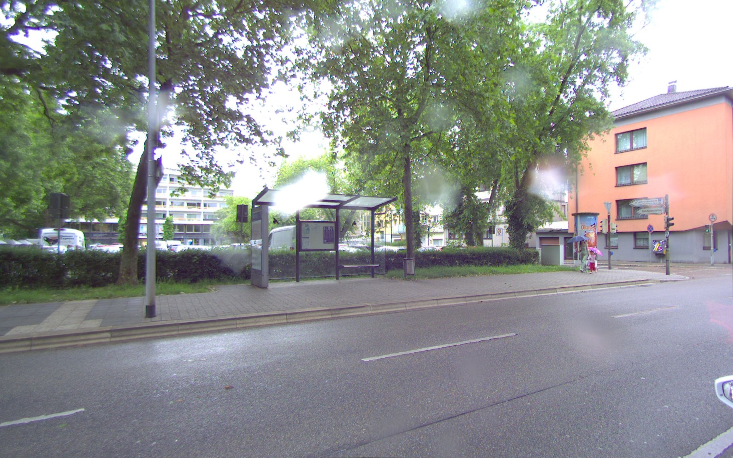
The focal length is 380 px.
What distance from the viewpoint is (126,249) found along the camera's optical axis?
427 inches

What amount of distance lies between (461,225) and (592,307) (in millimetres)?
17419

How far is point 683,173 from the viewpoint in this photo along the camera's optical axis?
93.4 feet

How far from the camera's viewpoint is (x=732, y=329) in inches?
253

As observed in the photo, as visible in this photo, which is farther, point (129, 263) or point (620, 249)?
point (620, 249)

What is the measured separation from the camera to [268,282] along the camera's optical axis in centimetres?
1179

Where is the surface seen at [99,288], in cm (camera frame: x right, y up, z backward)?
(-708, -144, -988)

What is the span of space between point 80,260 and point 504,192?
23026 millimetres

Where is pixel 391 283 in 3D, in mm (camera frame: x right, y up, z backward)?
(670, -1515, -11420)

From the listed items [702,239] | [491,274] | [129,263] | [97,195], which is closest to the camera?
[129,263]

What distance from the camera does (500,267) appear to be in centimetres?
1648

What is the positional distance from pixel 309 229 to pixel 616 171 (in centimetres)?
3141

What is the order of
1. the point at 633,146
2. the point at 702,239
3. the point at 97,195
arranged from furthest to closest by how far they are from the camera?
the point at 97,195 > the point at 633,146 > the point at 702,239

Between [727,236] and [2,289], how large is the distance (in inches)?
1612

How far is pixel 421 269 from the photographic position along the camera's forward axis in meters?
14.7

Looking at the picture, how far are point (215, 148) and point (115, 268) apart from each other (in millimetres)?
7231

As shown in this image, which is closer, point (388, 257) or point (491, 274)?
point (491, 274)

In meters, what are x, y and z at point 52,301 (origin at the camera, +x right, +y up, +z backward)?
(-6.95, -1.46, -8.23)

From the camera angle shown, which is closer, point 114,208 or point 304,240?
point 304,240

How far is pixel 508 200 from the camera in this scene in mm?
21223

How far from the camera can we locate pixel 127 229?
35.8 ft

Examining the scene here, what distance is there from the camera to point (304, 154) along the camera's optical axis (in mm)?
42379

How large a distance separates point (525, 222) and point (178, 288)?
18.5 meters
